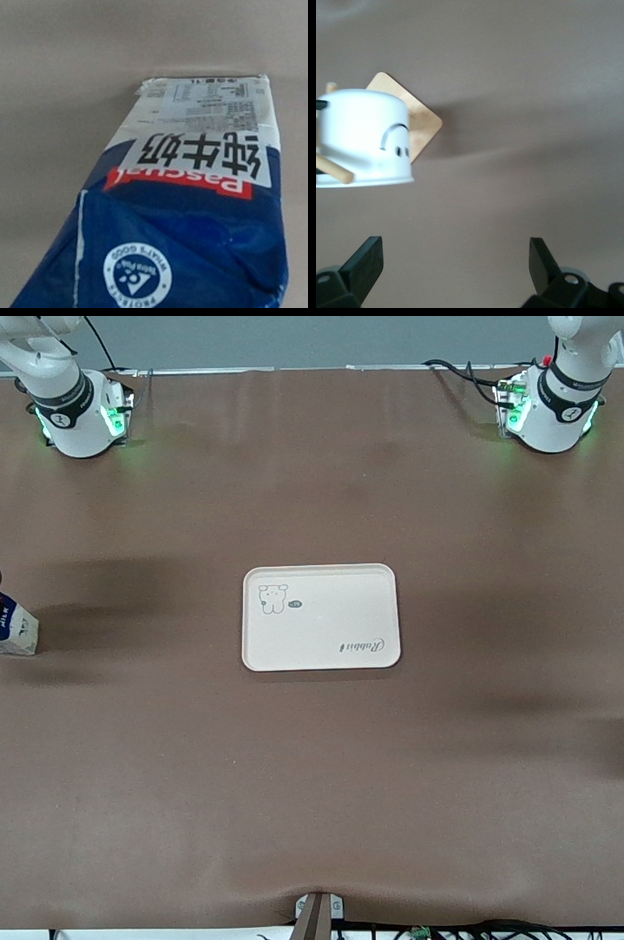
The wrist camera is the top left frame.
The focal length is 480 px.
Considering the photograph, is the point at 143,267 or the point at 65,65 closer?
the point at 143,267

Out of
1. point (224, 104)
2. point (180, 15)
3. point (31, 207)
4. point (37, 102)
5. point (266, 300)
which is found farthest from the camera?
point (31, 207)

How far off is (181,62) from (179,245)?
172 millimetres

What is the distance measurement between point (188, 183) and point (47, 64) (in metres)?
0.17

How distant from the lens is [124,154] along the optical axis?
0.550 ft

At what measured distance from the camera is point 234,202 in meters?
0.13

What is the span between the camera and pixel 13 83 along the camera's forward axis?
28.9cm

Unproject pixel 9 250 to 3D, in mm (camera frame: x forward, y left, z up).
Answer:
(338, 97, -65)

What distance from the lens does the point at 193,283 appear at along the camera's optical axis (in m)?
0.12

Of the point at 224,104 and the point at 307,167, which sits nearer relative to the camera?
the point at 224,104

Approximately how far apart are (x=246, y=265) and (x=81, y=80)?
19.3 centimetres

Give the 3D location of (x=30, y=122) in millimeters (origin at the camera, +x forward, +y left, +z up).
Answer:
(298, 75, 20)

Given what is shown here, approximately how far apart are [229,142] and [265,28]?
0.12 metres

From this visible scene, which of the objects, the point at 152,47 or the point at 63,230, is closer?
the point at 63,230

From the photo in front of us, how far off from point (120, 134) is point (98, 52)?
10.2 cm

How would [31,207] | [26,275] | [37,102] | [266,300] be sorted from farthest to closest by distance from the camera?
1. [26,275]
2. [31,207]
3. [37,102]
4. [266,300]

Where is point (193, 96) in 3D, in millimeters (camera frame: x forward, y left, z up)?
(241, -20, 29)

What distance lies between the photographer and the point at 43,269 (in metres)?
0.12

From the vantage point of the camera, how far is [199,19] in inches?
10.41

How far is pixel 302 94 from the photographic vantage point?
277 millimetres

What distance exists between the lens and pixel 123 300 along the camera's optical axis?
114 mm

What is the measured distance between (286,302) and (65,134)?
194 millimetres

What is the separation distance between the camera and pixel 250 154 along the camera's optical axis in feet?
0.55
